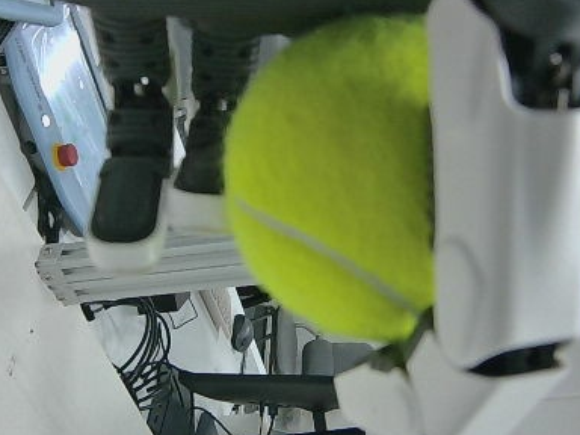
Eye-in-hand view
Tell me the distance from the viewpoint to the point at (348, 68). Somewhere near 10.4 cm.
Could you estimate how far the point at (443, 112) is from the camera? The point at (443, 112) sits about 8.9 cm away.
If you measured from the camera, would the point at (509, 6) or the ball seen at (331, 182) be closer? The point at (509, 6).
